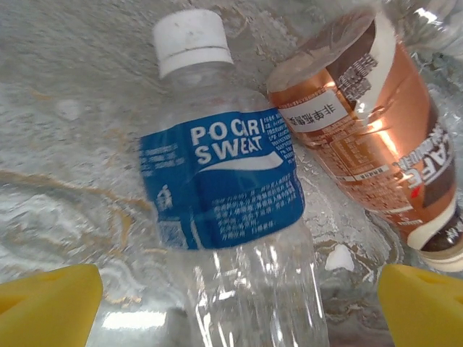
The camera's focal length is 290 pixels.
1. Toward which side of the image, left or right, must the copper bottle at column 376, row 137 move to be horizontally centred?
left
2. Keeping the copper bottle at column 376, row 137 where it is, which way must the blue-label bottle at column 224, row 188 be moved to reach it, right or left?
right
